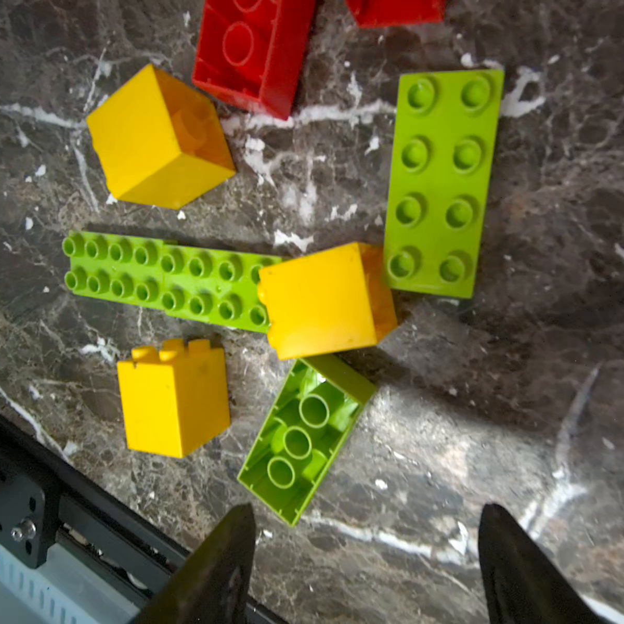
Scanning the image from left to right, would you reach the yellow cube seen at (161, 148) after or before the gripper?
before
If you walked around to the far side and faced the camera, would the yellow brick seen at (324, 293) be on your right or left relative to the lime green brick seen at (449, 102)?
right
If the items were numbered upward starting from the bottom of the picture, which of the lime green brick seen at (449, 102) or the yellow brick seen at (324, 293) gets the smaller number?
the yellow brick
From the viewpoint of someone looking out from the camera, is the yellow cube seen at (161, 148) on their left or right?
left
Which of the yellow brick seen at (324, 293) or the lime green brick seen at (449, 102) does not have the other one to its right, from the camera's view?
the lime green brick
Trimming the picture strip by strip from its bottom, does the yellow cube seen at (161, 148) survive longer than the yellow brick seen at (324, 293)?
yes
